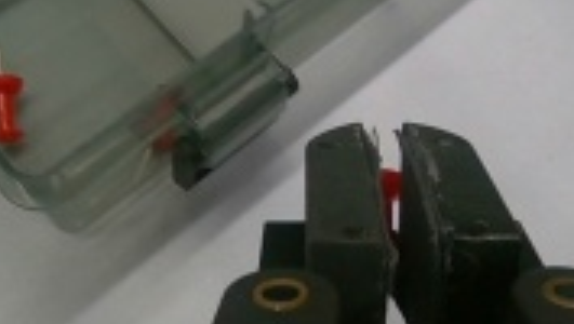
What is the distance between the camera and the surface at x=400, y=79 (centimeters)?
17.3
How far does the camera sit from the surface at x=215, y=11 (centimeters)?
13.7
Depth of the surface at x=154, y=127 from the viewer (centimeters)?
12.2
Given the surface at x=254, y=102 and the surface at x=468, y=247, return the one closer to the camera.
surface at x=468, y=247
the depth at the surface at x=82, y=212 (centimeters)?
13.4
